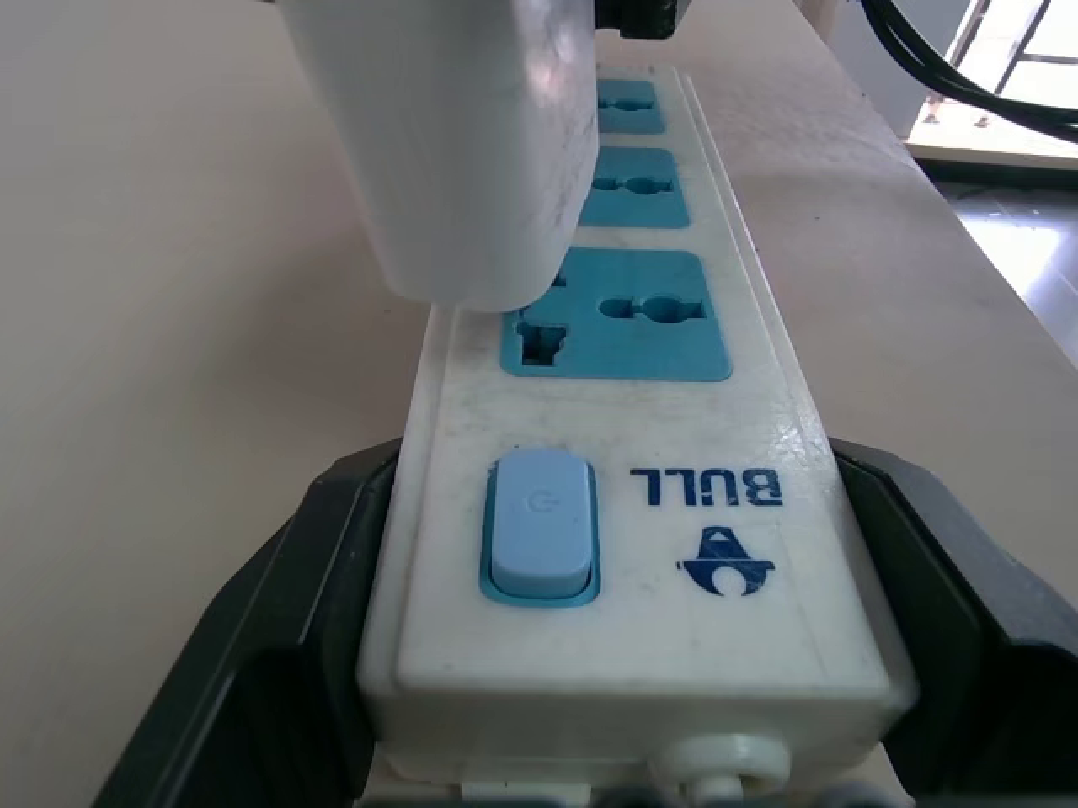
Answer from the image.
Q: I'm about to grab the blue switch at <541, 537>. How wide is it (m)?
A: roughly 0.012 m
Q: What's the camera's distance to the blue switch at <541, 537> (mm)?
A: Looks like 70 mm.
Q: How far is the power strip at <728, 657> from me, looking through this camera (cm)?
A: It's roughly 6.5 cm from the lens.
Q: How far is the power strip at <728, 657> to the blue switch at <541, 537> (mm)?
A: 22 mm or so.
